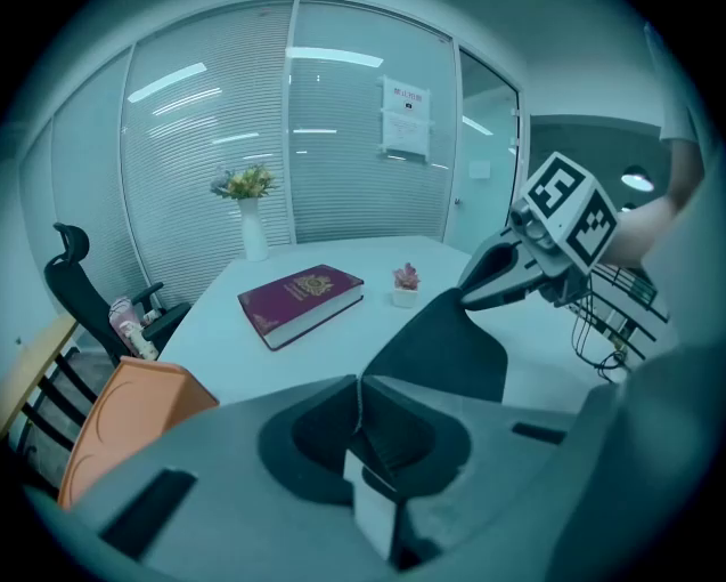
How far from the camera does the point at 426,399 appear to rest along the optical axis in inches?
2.69

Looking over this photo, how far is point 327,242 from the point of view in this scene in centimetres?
80.4

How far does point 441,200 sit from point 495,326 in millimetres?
1130

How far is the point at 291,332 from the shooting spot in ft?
0.861

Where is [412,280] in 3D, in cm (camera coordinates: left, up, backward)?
(-9.7, 2.1, -33.2)

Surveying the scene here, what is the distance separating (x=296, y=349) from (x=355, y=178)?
0.967 m

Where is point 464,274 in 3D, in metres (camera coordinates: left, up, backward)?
(-0.134, 0.022, -0.208)

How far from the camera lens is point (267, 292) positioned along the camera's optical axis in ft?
1.029

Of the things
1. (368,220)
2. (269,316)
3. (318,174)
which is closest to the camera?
(269,316)

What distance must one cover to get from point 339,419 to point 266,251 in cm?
68.4

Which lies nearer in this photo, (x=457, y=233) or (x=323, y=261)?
(x=323, y=261)

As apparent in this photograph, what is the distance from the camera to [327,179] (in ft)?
2.760

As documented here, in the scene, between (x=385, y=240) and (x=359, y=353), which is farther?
(x=385, y=240)

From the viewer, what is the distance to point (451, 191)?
3.544 feet

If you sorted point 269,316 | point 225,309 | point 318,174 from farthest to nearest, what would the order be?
point 318,174 > point 225,309 > point 269,316

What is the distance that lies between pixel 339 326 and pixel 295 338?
78mm

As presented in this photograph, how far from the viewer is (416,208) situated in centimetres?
108.2

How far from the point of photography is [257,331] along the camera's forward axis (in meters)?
0.273

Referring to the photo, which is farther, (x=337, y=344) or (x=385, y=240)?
(x=385, y=240)

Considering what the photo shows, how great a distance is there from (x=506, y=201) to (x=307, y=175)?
1955 millimetres

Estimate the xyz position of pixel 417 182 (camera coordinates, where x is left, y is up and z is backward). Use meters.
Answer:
(-0.361, 0.717, -0.993)

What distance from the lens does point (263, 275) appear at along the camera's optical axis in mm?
484

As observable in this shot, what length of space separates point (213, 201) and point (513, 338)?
129.8 cm
